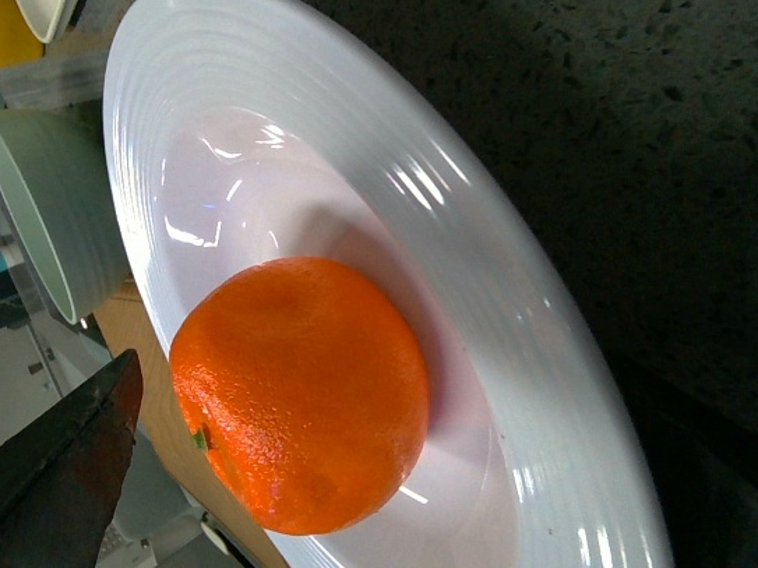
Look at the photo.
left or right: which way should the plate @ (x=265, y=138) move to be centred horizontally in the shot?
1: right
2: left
1
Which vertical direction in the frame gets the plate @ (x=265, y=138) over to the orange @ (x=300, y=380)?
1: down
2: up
1
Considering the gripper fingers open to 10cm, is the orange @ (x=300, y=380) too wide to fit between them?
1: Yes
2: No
2
